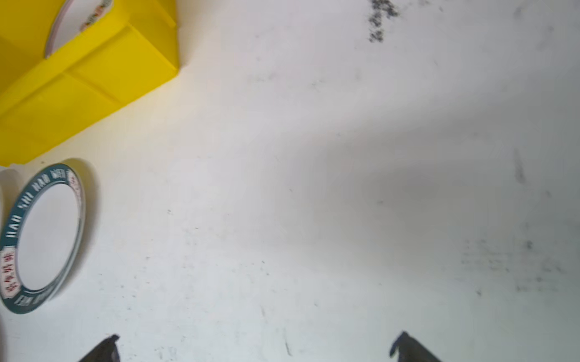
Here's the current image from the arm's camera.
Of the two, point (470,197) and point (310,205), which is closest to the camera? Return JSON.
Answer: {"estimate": "point (470,197)"}
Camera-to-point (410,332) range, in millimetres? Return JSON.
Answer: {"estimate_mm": 186}
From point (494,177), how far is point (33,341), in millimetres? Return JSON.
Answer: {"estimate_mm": 488}
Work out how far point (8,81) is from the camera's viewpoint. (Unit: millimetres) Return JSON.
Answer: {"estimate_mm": 437}
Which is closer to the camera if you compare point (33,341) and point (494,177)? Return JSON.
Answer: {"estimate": "point (494,177)"}
